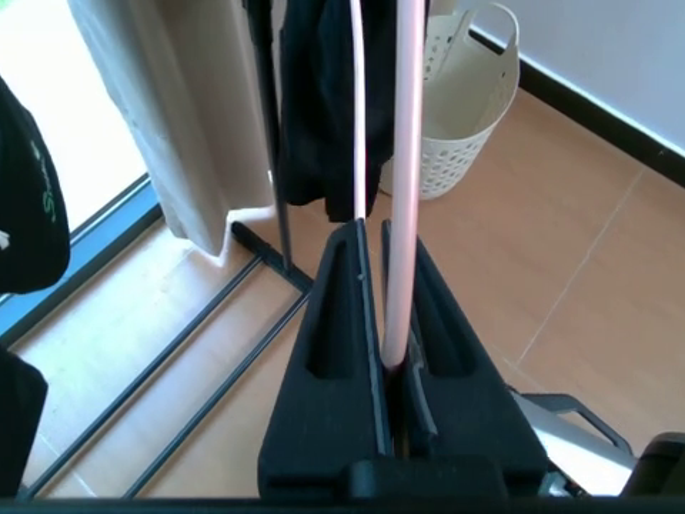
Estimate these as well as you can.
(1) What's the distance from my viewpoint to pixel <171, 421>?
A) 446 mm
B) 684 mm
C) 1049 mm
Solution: C) 1049 mm
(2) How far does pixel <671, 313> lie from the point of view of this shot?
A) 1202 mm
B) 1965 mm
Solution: A) 1202 mm
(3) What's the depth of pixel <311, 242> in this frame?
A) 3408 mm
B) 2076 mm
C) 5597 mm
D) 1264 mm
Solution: D) 1264 mm
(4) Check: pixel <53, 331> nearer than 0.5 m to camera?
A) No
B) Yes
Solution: A) No
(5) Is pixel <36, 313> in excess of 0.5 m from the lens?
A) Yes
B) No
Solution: A) Yes
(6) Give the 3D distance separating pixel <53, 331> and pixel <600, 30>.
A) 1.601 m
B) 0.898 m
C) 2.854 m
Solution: A) 1.601 m
